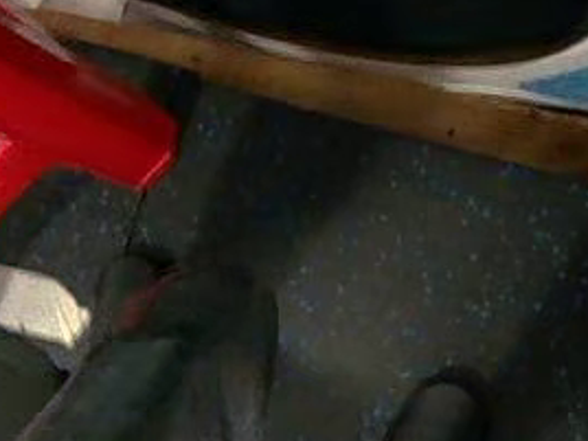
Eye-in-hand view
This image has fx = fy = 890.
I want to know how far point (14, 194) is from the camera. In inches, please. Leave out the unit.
25.6

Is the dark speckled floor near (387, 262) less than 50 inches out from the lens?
Yep.

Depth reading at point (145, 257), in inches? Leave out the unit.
28.1

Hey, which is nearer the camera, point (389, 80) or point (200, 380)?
point (200, 380)

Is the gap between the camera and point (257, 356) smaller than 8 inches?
Yep.

